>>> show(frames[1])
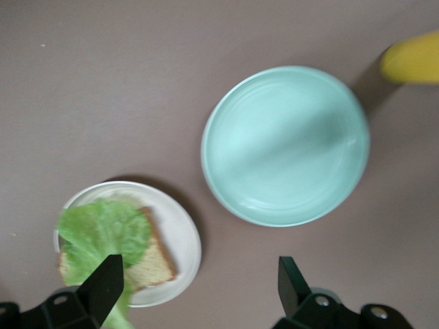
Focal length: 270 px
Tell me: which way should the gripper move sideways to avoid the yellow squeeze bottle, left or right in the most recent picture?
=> left
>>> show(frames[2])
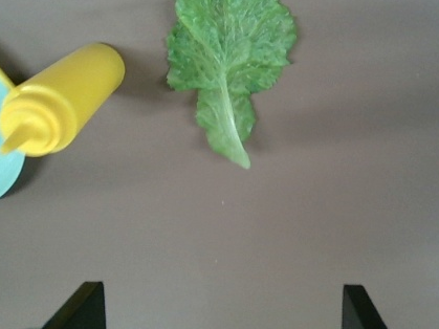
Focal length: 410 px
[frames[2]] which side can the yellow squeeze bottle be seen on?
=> left
